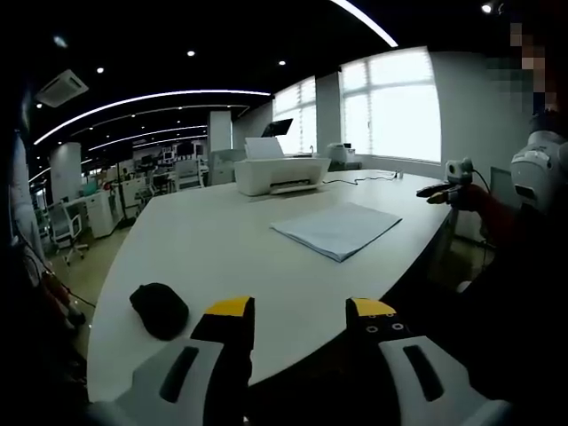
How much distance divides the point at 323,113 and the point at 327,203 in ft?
10.562

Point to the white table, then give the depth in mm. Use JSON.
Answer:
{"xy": [214, 248], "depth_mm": 334}

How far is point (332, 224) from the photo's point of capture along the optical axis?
451 millimetres

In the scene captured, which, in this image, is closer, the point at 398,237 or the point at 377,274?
the point at 377,274

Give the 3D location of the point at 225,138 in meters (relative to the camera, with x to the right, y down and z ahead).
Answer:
(-2.245, -2.360, 5.255)

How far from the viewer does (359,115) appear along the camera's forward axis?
2.680 metres

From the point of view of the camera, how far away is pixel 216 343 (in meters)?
0.060

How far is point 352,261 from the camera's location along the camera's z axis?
0.954 feet

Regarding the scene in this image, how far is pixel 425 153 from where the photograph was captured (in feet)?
6.480

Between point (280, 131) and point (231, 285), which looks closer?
point (231, 285)

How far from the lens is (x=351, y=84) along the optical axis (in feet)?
8.544

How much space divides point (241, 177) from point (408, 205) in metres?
0.695

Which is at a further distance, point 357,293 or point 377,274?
point 377,274

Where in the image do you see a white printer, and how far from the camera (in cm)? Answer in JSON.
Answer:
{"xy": [279, 174], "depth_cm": 80.2}

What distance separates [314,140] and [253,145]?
2912 mm

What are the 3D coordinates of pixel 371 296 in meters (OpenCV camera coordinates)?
(0.095, 0.107, 0.208)

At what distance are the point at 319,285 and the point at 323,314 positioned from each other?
0.054 metres

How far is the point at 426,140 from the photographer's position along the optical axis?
191.4cm

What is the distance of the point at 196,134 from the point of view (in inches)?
218.69
